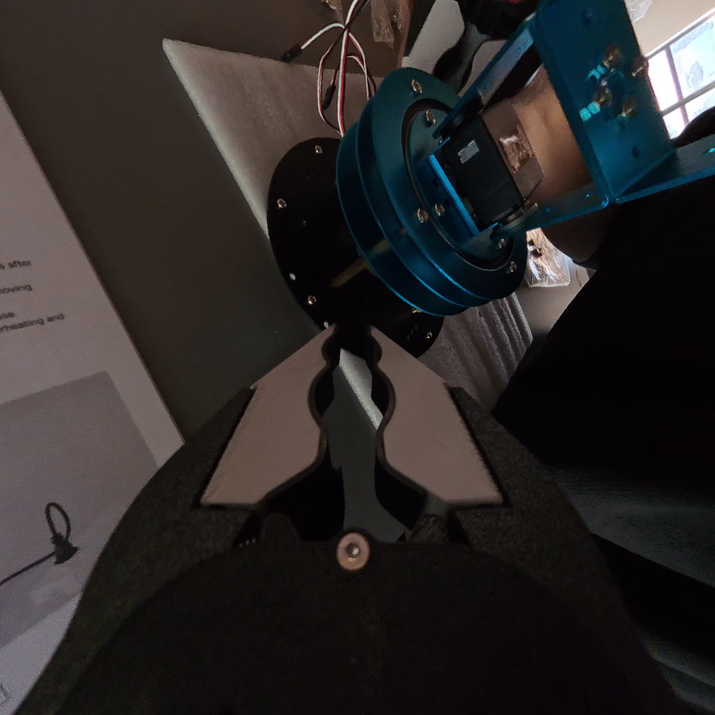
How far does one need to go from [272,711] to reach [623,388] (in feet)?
0.80

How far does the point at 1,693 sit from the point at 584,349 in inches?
13.17

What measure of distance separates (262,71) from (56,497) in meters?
0.24

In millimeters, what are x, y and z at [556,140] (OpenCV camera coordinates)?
(178, -194, 268)

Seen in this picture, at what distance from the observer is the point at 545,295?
447 millimetres

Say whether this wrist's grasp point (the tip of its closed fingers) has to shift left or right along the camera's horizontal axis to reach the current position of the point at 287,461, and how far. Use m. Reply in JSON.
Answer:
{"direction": "left", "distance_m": 0.017}

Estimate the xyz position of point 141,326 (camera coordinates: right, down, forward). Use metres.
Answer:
(-0.091, -0.013, 0.126)

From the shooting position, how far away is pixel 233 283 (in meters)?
0.15

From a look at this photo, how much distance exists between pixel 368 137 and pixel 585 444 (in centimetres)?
22.2

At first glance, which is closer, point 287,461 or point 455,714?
point 455,714

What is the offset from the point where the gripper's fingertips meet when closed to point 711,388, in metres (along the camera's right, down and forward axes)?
(0.189, 0.031, 0.008)

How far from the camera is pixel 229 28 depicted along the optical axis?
0.18 metres

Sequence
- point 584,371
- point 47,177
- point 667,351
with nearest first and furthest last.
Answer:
point 47,177 < point 667,351 < point 584,371

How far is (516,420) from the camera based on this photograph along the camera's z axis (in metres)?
0.26

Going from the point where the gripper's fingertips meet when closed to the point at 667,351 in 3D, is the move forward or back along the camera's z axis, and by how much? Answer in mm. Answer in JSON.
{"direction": "forward", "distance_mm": 31}

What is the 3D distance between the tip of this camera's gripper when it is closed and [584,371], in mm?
188

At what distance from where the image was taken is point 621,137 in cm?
8.6

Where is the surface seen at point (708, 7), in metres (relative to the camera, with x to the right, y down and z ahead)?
(4.207, -4.189, 3.592)

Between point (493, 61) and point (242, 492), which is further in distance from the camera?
point (493, 61)

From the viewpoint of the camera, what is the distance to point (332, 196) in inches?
7.56

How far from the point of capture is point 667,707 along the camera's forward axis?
40 mm

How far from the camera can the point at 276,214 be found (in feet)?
0.54

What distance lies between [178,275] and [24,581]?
119mm

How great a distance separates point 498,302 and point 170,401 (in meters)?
0.32

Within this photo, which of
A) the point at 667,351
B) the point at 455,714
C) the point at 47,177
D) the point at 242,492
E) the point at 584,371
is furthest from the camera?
the point at 584,371

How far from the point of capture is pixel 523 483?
0.220 ft

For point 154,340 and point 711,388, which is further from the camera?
point 711,388
